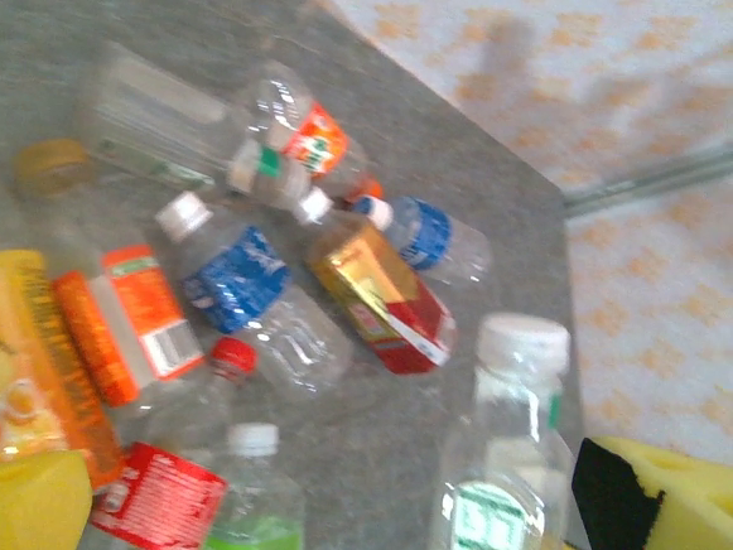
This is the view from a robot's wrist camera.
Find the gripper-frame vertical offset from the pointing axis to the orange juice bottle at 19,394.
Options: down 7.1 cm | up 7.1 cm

down 7.1 cm

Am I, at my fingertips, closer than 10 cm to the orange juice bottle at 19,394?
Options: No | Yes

No

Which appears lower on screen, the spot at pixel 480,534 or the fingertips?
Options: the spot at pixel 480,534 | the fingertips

the spot at pixel 480,534

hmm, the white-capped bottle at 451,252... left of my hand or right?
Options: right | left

right

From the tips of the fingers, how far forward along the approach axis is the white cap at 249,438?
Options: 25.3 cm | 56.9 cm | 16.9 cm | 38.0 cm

16.9 cm

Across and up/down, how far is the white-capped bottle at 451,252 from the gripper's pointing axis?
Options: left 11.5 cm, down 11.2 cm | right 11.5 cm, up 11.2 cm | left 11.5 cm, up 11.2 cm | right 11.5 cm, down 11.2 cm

right 11.5 cm, down 11.2 cm

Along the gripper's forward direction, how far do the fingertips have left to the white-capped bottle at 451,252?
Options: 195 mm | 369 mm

369 mm

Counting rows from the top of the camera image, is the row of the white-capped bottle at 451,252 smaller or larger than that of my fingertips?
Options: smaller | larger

smaller

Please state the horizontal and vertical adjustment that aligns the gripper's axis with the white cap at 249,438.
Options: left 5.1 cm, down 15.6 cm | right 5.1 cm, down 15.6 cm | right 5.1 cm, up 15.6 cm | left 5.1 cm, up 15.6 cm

left 5.1 cm, down 15.6 cm

